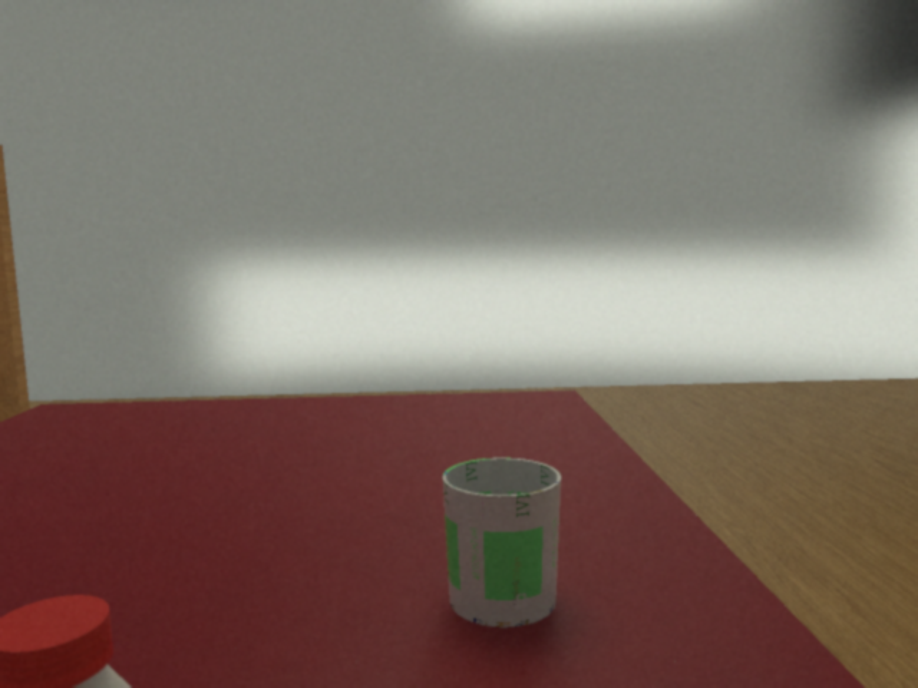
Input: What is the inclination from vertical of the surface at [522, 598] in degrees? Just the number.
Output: 2
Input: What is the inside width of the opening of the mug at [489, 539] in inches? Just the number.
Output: 3.2
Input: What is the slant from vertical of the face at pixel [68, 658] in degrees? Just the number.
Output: 0
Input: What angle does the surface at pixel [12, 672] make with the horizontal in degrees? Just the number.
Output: 90
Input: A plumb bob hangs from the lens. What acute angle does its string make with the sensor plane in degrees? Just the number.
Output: 8
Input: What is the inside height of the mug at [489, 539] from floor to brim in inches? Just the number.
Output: 3.7
